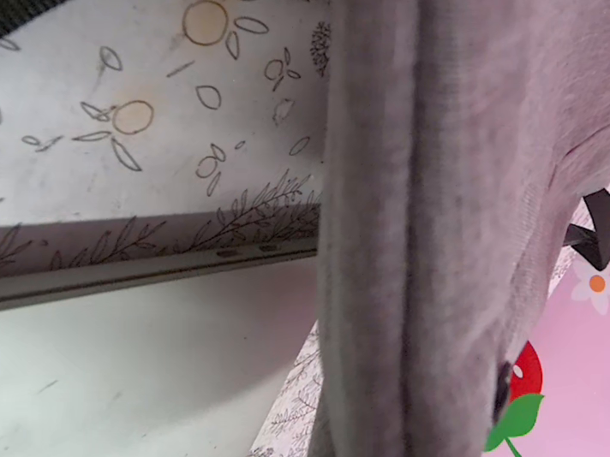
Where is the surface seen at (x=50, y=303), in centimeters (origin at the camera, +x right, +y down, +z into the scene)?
(-5.0, 1.3, 13.5)

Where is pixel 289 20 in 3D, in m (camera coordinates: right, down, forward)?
(-0.003, -0.044, 0.128)

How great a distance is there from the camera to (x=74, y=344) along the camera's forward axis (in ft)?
0.486

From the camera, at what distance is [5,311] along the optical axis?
5.07 inches

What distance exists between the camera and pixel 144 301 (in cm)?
15.4

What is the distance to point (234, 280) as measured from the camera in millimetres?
175

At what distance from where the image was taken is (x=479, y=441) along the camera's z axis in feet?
0.254

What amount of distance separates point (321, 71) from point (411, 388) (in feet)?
0.297

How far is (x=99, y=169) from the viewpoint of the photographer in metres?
0.123

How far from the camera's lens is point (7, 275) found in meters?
0.126

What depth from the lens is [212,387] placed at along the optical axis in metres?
0.204

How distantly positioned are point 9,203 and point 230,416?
0.131 meters

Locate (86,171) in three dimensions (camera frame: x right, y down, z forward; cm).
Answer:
(-4.0, -1.1, 12.1)

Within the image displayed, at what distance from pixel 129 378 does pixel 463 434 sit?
11.6 cm

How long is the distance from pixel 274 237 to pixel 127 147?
0.207 feet

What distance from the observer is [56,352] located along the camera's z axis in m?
0.146
